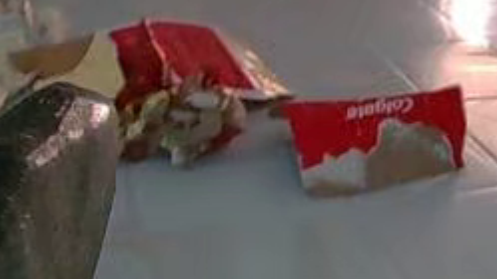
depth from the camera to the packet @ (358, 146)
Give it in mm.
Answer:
~436 mm
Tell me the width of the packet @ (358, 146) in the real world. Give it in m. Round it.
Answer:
~0.05 m
